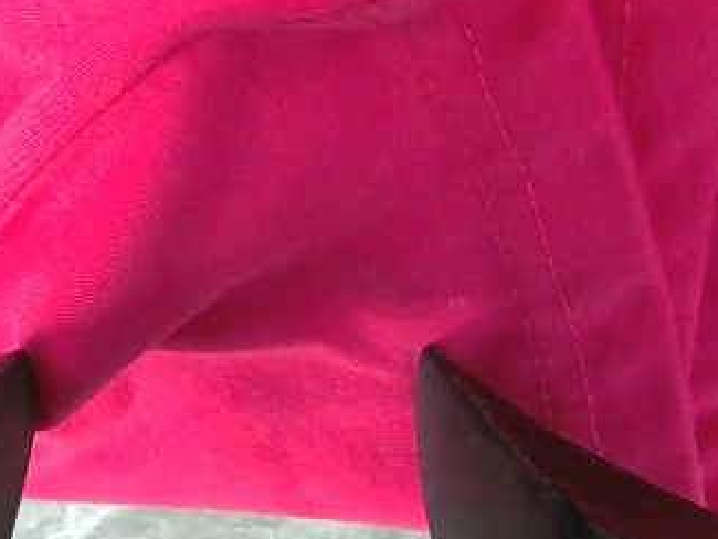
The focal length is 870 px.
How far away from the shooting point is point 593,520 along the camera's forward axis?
3.16 inches

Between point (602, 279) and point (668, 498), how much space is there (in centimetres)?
4.0

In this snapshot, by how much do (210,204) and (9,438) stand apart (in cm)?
4.8

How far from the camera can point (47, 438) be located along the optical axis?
0.169 meters

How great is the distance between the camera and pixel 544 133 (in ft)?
0.375

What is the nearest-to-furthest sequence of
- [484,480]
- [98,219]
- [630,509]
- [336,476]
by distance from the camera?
[630,509], [484,480], [98,219], [336,476]

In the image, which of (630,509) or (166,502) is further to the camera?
(166,502)

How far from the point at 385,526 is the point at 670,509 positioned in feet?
0.312

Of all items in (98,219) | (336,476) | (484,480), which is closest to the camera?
(484,480)

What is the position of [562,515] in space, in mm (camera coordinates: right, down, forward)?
(19, 23, 83)

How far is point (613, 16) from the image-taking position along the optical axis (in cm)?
10.7

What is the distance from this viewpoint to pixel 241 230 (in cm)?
12.9

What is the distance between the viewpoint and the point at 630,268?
0.402 feet

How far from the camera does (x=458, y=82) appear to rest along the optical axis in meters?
0.112

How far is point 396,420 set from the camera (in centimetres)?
15.4

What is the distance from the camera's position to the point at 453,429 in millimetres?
122

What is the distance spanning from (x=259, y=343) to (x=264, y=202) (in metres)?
0.029

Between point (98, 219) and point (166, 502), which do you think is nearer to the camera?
point (98, 219)

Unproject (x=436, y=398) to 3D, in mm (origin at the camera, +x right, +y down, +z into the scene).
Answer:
(11, 19, 133)

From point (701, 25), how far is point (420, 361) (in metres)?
0.064

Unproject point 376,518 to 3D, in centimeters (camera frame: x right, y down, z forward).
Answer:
(0.3, 4.8, 17.0)

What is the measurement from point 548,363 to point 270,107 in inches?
2.22

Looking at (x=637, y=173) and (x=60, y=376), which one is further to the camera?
(x=60, y=376)
